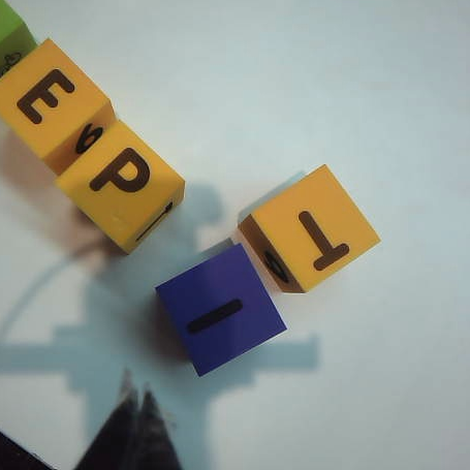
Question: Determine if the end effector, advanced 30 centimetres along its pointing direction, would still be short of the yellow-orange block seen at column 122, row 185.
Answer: no

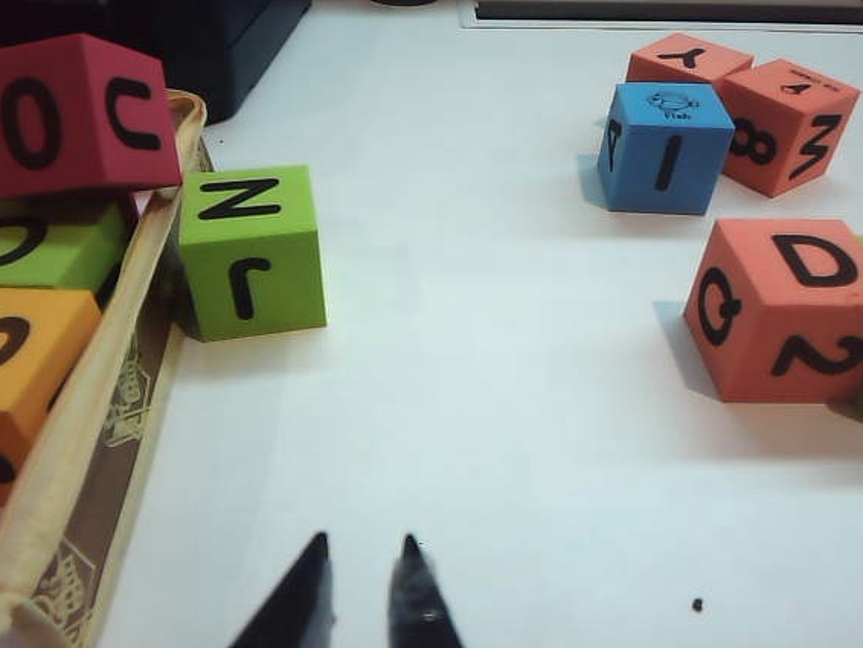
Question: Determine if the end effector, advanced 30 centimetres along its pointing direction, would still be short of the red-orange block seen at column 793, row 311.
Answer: no

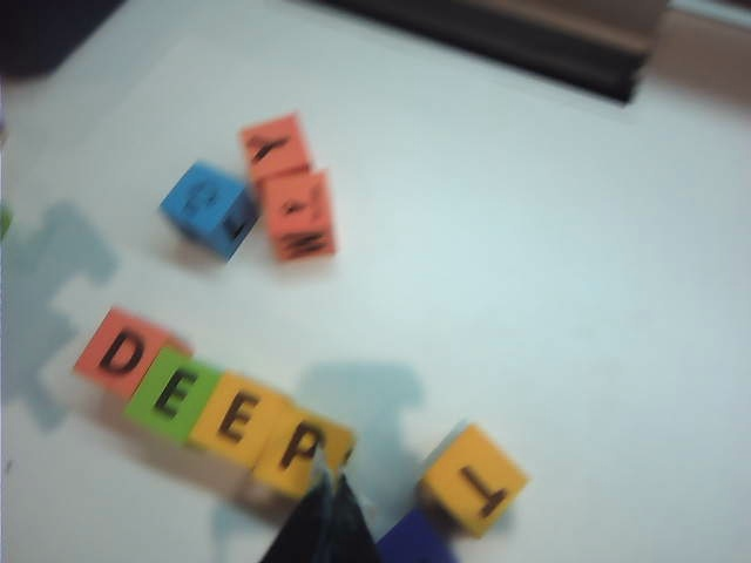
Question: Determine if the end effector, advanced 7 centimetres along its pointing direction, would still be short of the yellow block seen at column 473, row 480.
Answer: yes

